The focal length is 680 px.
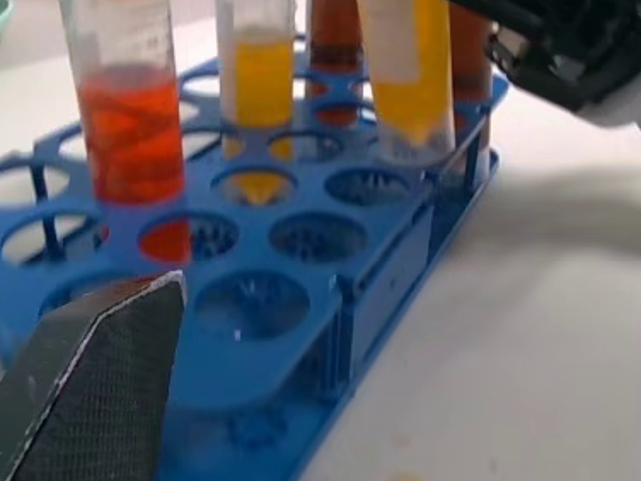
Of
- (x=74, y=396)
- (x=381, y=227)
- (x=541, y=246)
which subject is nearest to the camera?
(x=74, y=396)

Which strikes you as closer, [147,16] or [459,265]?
[147,16]

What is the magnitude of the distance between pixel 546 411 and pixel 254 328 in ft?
0.298

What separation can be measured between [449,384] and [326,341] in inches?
1.93

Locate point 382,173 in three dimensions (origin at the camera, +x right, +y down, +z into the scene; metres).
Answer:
(0.021, -0.023, 0.228)

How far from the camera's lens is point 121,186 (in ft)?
0.651

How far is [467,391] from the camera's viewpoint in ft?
0.656

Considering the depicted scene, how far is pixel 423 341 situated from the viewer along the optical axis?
0.720 feet

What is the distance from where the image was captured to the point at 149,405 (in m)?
0.087

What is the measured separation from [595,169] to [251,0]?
196 millimetres

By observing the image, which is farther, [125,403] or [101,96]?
[101,96]

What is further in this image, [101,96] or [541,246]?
[541,246]

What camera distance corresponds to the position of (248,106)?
252 mm

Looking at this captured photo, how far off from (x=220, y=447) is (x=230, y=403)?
0.046 metres

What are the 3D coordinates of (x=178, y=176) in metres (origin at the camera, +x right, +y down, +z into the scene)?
(-0.043, -0.019, 0.207)

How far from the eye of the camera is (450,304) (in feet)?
0.777

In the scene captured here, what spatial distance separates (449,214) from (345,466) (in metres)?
0.135

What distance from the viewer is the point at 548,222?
285 mm

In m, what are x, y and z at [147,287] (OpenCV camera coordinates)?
(-0.022, 0.006, 0.089)

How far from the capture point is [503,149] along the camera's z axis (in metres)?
0.347

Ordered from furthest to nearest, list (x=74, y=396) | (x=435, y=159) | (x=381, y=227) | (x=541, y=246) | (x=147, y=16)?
(x=541, y=246) → (x=435, y=159) → (x=381, y=227) → (x=147, y=16) → (x=74, y=396)

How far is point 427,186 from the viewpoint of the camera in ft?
0.719

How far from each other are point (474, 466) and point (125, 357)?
125 millimetres
